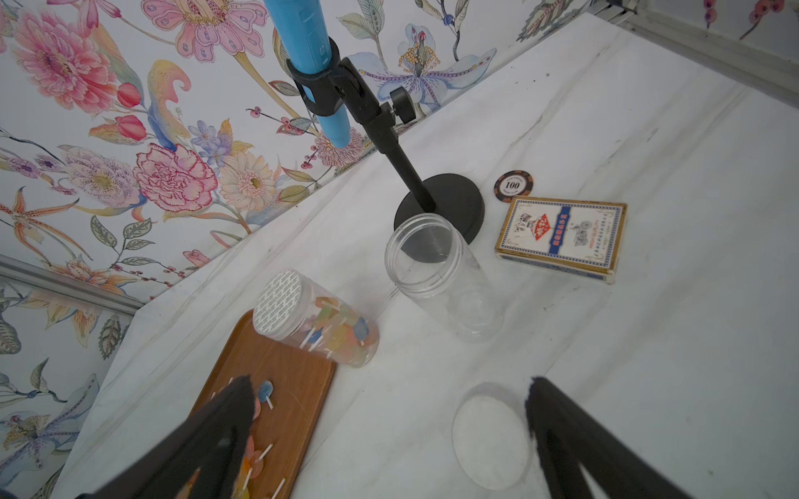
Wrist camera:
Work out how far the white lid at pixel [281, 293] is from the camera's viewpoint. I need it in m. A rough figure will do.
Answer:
Around 0.23m.
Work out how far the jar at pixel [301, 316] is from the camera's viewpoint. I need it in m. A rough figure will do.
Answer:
Around 0.22m.
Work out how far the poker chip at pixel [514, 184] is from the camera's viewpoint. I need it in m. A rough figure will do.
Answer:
Around 0.30m.
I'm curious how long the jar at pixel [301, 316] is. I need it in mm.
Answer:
Roughly 123mm at its longest.
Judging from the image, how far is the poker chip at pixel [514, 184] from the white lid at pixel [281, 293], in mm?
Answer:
That's roughly 256mm.
